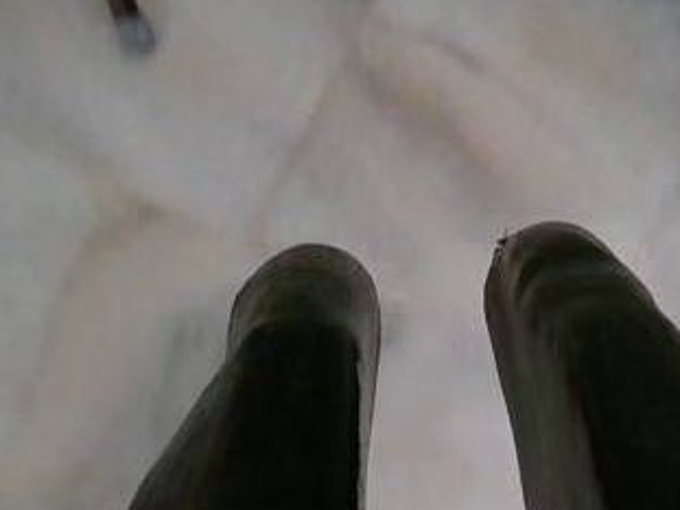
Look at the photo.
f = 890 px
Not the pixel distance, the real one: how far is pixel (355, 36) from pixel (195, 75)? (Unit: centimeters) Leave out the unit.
12.6

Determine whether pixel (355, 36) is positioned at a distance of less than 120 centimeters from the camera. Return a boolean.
true

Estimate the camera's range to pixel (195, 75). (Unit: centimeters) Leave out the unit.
70.2

